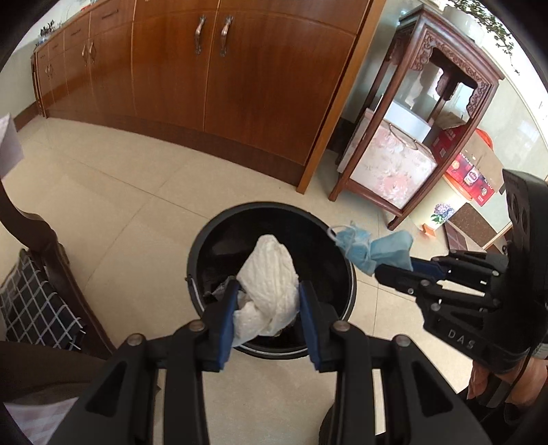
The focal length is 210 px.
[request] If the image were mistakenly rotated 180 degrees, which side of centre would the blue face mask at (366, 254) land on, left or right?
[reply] left
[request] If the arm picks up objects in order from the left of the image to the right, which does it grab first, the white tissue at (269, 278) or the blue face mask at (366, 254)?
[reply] the white tissue
